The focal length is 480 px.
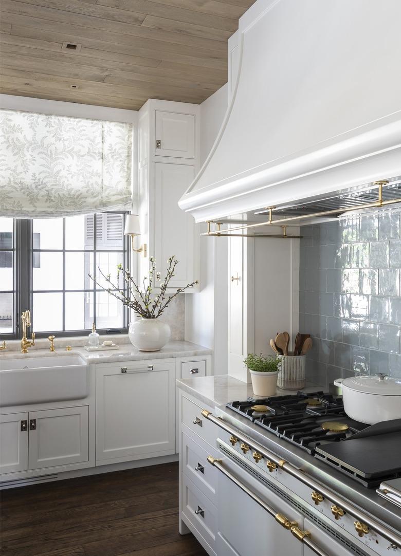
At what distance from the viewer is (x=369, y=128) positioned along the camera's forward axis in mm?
1203

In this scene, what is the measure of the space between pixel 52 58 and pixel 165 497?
290 centimetres

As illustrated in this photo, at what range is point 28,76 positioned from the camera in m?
3.35

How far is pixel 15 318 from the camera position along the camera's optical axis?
3848mm

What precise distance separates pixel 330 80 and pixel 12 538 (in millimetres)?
2769

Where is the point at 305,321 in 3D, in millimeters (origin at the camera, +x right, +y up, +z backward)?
(557, -234, -2547)

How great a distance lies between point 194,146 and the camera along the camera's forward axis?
392 cm

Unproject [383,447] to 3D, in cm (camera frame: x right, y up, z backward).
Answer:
(56, -52, -145)

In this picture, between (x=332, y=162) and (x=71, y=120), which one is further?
(x=71, y=120)

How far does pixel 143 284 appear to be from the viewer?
12.8 feet

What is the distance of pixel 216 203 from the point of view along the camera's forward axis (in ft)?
6.70

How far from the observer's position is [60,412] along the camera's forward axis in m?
3.32

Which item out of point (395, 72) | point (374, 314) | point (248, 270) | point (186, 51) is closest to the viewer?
point (395, 72)

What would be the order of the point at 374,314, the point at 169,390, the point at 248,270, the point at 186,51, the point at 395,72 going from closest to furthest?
the point at 395,72
the point at 374,314
the point at 248,270
the point at 186,51
the point at 169,390

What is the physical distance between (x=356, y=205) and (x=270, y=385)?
90 cm

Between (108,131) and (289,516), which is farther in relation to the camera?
(108,131)

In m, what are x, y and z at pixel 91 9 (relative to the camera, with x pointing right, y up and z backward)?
(-0.55, 1.36, -2.43)

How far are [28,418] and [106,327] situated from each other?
3.68 ft

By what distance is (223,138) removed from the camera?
2.25 meters

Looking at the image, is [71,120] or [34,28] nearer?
[34,28]

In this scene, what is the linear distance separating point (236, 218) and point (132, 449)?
2.13 m

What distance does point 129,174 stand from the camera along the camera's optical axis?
413cm

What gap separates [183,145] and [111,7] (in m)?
1.53
